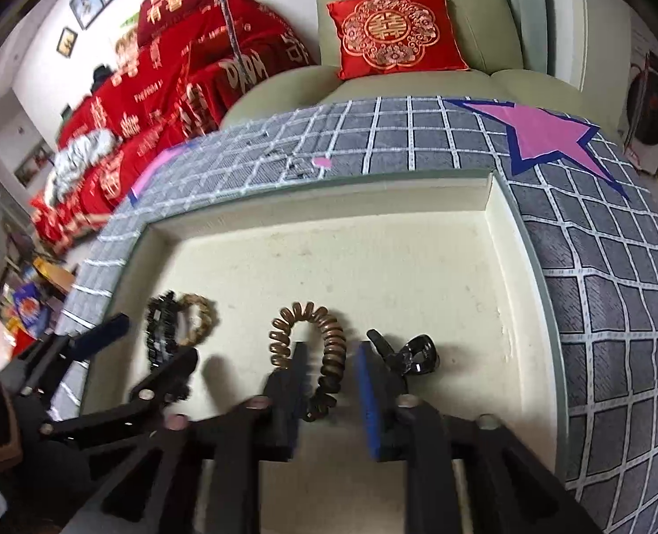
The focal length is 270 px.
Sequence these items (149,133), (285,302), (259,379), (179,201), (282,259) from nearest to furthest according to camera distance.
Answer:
1. (259,379)
2. (285,302)
3. (282,259)
4. (179,201)
5. (149,133)

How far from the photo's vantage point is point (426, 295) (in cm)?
14.5

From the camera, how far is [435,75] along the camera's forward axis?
1.904 ft

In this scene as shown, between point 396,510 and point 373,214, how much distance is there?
18.0 centimetres

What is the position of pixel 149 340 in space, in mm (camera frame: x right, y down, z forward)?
(-128, 51, 158)

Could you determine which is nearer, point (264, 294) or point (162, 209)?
point (264, 294)

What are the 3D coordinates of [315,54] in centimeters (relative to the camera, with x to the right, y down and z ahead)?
(-7.8, -117.6, 116.4)

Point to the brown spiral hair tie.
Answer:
(313,348)

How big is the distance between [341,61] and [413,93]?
36.2 cm

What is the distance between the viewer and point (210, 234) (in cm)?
22.0

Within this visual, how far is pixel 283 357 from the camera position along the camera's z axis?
12.5cm

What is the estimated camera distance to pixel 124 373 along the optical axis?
16.4 centimetres

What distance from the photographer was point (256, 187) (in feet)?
0.82

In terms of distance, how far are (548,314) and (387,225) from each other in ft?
0.38

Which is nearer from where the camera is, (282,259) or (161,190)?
(282,259)

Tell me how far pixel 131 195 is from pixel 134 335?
313 millimetres

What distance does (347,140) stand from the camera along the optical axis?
25.8 centimetres

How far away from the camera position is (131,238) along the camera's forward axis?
28.2 centimetres
